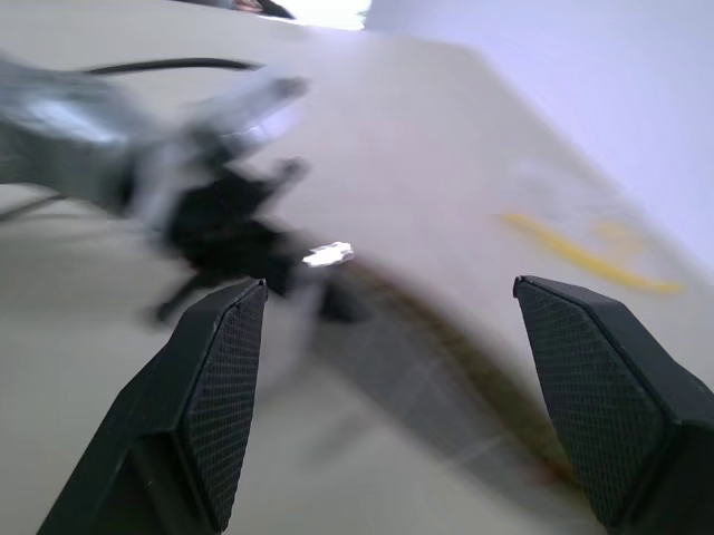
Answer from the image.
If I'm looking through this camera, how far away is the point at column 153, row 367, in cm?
6.7 centimetres

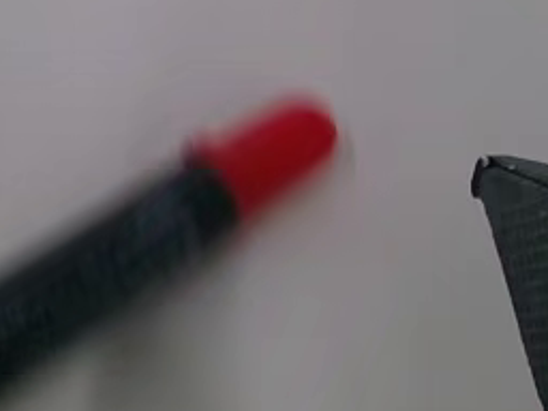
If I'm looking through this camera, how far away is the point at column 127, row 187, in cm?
16.6 centimetres

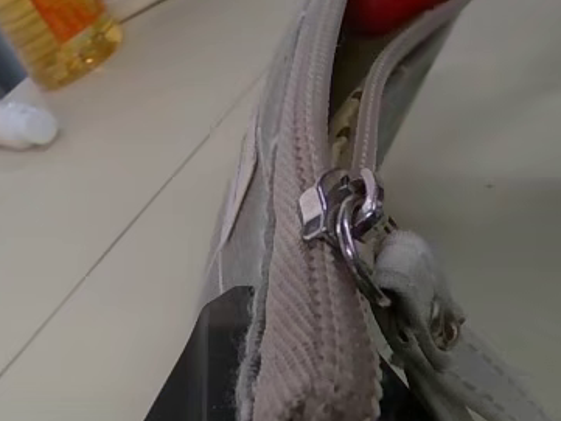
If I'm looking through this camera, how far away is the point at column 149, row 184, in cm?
32.5 centimetres

